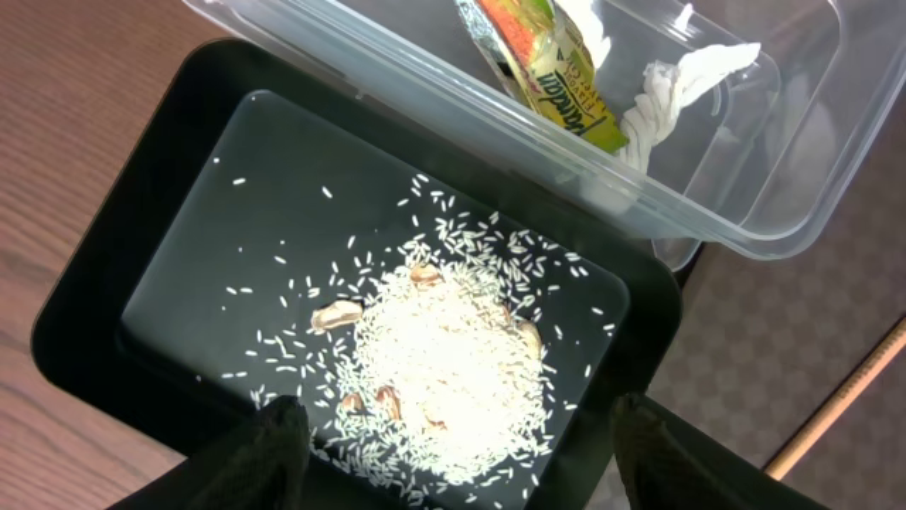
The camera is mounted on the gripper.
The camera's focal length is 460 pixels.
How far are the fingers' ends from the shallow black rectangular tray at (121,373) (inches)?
About 9.3 inches.
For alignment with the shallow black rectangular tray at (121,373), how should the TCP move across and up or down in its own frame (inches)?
Left: 7.1 inches, down: 3.6 inches.
